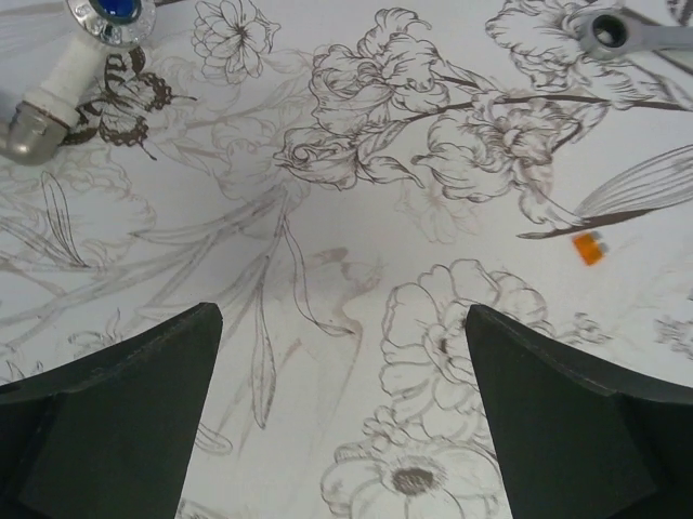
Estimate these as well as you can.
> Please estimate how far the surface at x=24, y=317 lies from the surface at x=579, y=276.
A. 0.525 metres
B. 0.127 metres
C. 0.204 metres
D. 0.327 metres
D. 0.327 metres
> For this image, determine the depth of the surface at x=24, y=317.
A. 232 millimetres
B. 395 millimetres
A. 232 millimetres
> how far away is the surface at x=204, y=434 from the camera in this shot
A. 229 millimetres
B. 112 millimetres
A. 229 millimetres
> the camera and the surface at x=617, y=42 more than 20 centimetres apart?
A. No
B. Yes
B. Yes
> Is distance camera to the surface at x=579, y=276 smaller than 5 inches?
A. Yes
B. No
B. No
